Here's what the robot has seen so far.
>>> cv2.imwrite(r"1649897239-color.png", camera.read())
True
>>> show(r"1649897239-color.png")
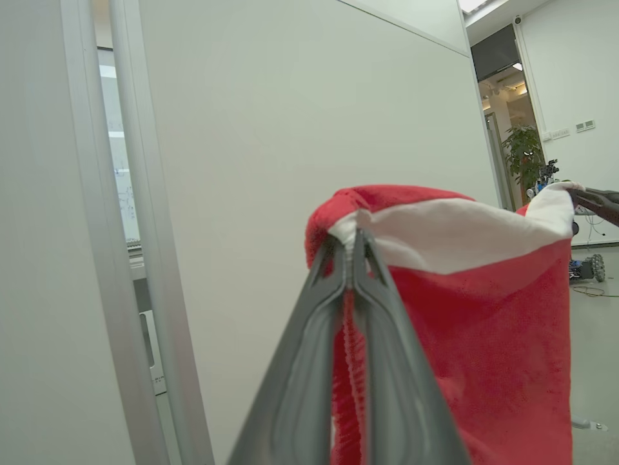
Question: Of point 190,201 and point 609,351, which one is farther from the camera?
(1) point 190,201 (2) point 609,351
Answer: 2

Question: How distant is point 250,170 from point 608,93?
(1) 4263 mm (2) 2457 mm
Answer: 1

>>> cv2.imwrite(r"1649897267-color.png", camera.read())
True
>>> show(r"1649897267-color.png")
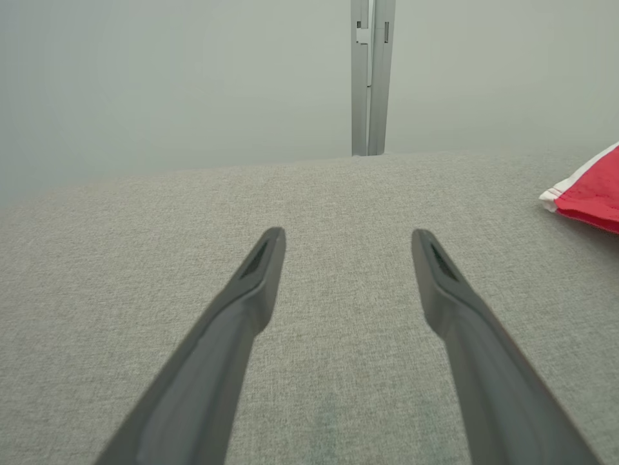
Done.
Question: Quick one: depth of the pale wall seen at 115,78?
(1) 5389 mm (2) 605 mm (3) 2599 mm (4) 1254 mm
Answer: 2

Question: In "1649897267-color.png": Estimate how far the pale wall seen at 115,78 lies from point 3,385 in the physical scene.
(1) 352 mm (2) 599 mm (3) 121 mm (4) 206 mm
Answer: 2

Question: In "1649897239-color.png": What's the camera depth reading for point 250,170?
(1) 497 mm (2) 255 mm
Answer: 1

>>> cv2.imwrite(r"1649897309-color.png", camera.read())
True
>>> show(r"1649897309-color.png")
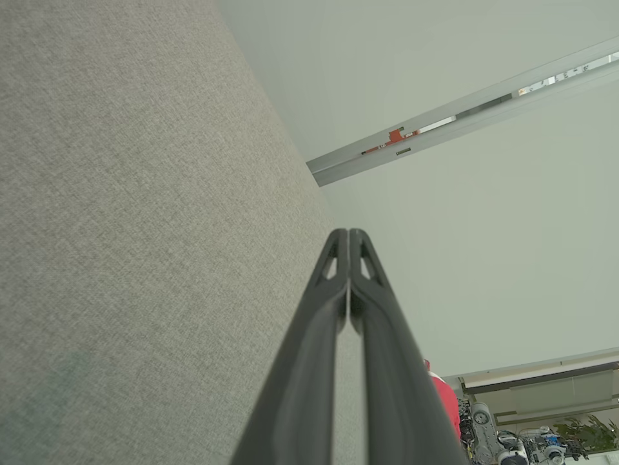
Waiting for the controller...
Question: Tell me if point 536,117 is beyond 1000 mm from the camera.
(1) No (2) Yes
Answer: 1

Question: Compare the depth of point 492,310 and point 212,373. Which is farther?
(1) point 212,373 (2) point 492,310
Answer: 2

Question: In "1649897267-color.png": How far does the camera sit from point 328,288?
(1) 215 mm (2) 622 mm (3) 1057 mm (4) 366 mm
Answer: 1

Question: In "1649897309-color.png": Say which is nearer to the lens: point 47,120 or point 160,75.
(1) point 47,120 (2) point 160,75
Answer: 1

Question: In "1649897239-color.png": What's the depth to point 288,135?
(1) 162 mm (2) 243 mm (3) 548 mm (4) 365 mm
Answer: 3

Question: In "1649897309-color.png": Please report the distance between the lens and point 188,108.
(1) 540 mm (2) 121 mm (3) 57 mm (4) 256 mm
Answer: 4

